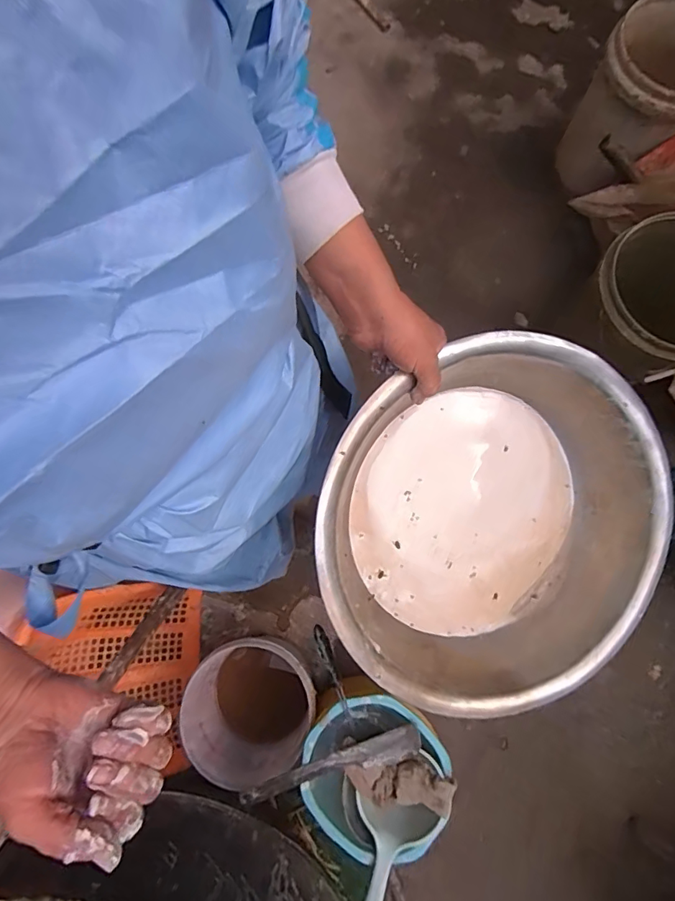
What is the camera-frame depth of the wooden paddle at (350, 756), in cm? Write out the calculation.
Edge pixels: (245, 804), (420, 736)
True size across the view ≈ 33.7 cm
Apparent size = sqrt((420 - 245)^2 + (804 - 736)^2) = 188 px
Focal length ≈ 480 px
Depth = focal length * true size / apparent size = 480 * 33.7 / 188 = 86.0 cm
